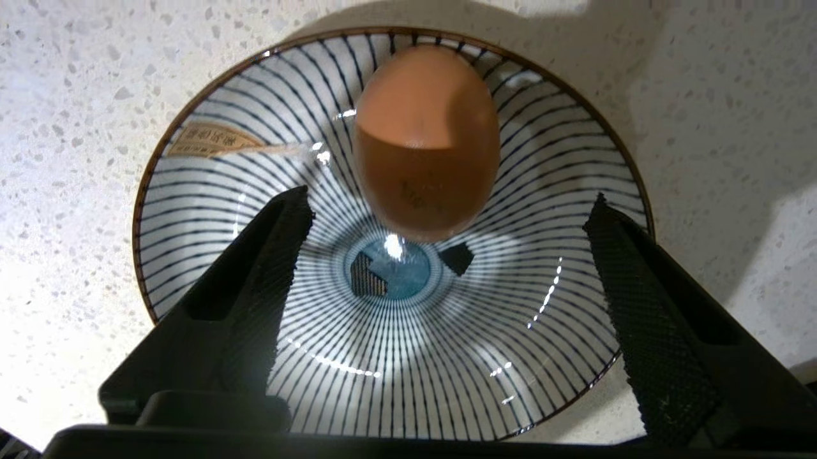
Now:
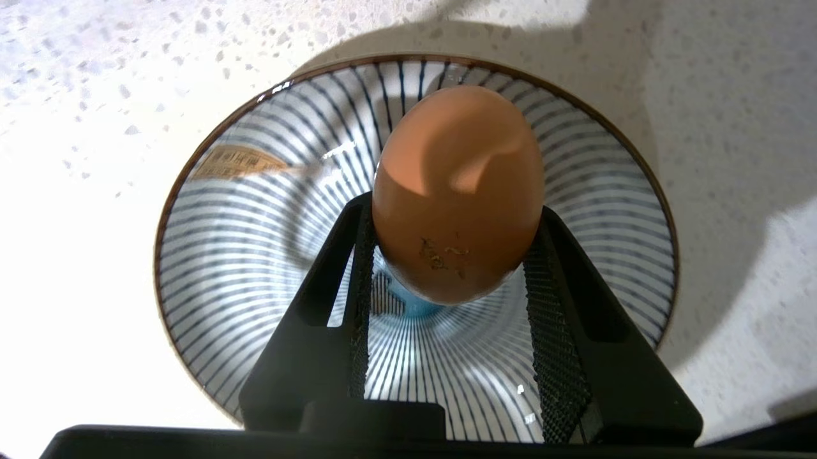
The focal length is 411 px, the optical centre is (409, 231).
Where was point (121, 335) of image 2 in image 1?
[118, 308]
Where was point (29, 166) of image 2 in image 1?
[20, 133]
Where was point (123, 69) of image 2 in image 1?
[111, 29]
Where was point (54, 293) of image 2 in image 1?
[50, 265]
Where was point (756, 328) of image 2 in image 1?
[760, 294]
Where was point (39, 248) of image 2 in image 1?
[33, 219]
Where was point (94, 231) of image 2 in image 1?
[88, 200]
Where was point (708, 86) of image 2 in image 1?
[708, 36]
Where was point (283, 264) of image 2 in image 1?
hidden
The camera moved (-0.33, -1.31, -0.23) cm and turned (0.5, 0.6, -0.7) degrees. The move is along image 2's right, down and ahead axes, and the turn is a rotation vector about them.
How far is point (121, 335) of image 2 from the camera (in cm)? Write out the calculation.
Same point in image 1: (118, 308)
Lens distortion: small
Corrected for the turn = (118, 308) rotated by (-0.5, -0.6, 0.7) degrees = (110, 309)
Parallax in y = 309 - 335 = -26 px
Pixels from centre = 309 - 231 = 78 px
Depth = (focal length × move down - pixels from centre × move ahead) / parallax = (411 × (-1.31) - 78 × (-0.23)) / (-26) = (-538.41 - (-17.94)) / (-26) = -520.47 / (-26) = 20.0 cm
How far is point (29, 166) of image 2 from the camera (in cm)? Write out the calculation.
Same point in image 1: (20, 133)
Lens distortion: small
Corrected for the turn = (20, 133) rotated by (-0.5, -0.6, 0.7) degrees = (14, 131)
Parallax in y = 131 - 166 = -35 px
Pixels from centre = 131 - 231 = -100 px
Depth = (focal length × move down - pixels from centre × move ahead) / parallax = (411 × (-1.31) - (-100) × (-0.23)) / (-35) = (-538.41 - 23) / (-35) = -561.41 / (-35) = 16.0 cm
